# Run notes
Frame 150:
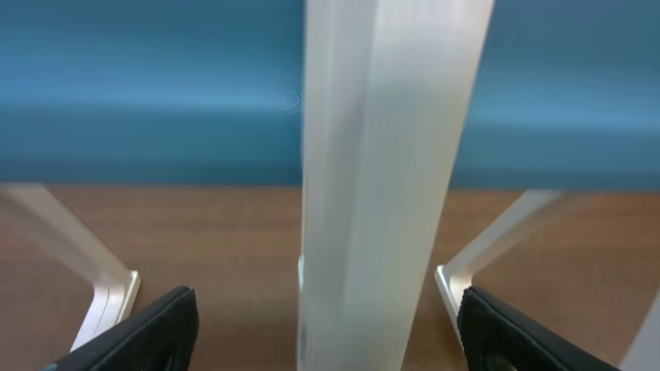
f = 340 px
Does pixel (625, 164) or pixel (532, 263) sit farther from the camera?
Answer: pixel (532, 263)
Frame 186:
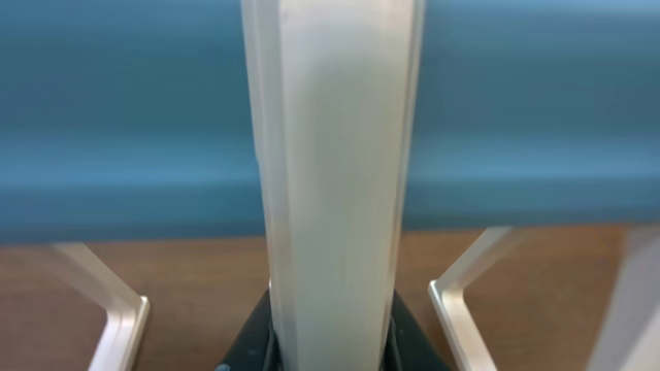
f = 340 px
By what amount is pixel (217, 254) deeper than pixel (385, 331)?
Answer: 29.6 cm
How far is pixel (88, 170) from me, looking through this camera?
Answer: 9.3 cm
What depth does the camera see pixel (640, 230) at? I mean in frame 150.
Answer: 40.7 cm
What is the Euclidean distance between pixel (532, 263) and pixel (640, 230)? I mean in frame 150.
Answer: 17.8 cm
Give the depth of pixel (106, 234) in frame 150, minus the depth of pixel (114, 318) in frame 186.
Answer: 4.8 cm
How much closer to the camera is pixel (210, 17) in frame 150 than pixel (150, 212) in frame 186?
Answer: 2.7 cm
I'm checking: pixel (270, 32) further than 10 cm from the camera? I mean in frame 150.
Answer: nope
